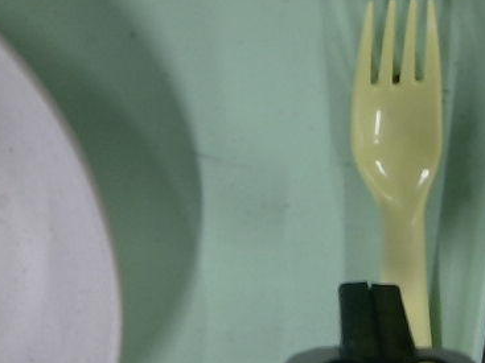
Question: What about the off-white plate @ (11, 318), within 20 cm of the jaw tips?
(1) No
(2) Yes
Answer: 2

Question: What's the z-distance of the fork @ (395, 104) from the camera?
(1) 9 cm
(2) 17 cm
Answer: 2

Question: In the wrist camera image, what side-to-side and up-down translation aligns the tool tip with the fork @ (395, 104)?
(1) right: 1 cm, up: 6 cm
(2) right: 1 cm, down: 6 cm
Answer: 1

